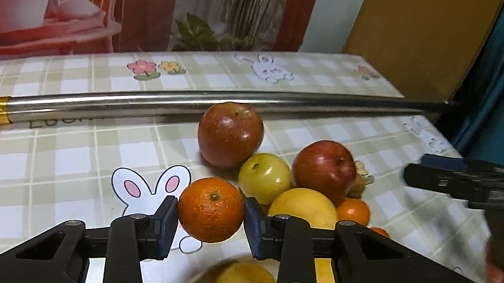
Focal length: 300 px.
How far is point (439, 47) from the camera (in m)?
0.504
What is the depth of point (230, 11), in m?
0.652
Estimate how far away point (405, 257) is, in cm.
6.4
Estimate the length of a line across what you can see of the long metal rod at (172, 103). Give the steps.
Real size ≈ 2.7 cm
Endpoints: (172, 91), (173, 115)
Apparent size = √((173 - 172)² + (115 - 91)²) = 24 px
